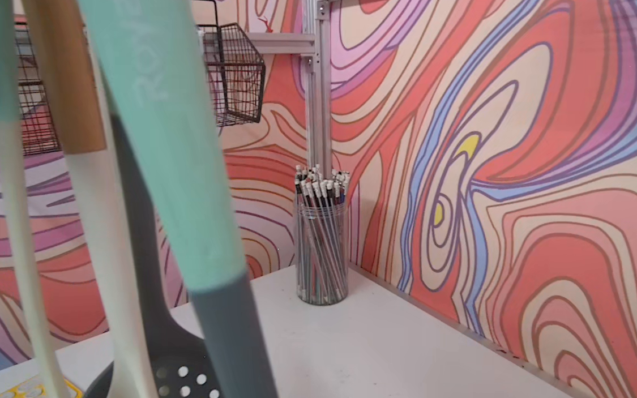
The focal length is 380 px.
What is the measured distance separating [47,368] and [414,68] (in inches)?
21.66

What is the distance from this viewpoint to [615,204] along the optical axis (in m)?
0.40

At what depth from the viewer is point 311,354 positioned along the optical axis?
491mm

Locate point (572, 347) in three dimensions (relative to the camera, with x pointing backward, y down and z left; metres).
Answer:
(-0.449, 0.165, -0.301)

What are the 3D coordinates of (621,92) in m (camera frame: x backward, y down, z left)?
(-0.381, -0.097, -0.297)

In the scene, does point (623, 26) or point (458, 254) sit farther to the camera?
point (458, 254)

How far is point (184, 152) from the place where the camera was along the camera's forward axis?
0.08 meters

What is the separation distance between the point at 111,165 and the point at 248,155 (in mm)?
525

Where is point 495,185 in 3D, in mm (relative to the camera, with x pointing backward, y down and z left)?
(-501, -15, -230)

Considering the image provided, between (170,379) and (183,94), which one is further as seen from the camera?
(170,379)

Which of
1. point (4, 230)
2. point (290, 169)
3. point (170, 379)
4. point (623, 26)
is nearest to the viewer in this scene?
point (170, 379)

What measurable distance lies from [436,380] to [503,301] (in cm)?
14.8

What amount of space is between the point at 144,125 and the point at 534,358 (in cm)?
55.4

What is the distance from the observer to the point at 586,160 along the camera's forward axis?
0.41 metres

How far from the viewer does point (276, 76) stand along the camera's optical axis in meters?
0.69

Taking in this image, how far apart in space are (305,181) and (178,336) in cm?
34.6

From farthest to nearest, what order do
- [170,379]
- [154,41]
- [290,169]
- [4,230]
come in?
[290,169] > [4,230] > [170,379] > [154,41]

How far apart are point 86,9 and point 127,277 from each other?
12.9 centimetres

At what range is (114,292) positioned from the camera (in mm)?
171

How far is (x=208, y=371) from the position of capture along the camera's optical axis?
240 mm

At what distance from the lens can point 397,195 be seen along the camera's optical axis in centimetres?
64.3

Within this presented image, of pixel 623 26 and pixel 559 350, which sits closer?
pixel 623 26

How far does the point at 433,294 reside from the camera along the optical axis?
608 millimetres
